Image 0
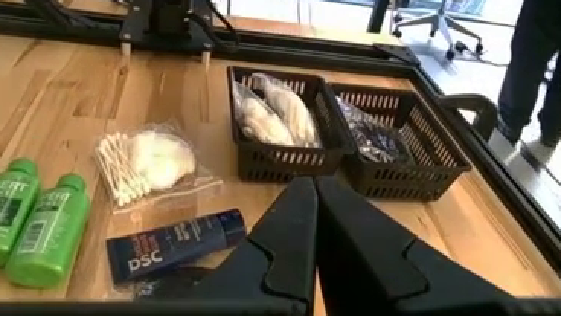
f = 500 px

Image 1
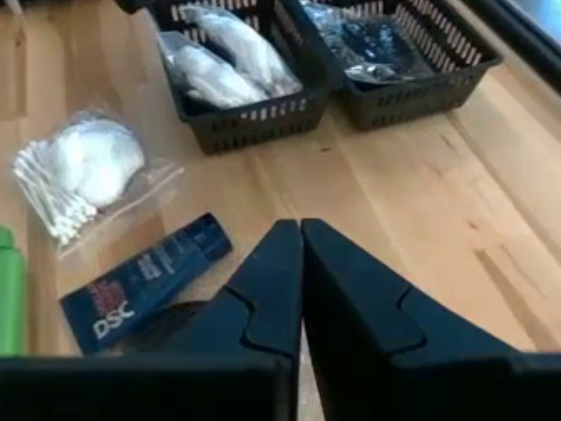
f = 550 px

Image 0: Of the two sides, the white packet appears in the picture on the left.
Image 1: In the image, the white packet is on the left.
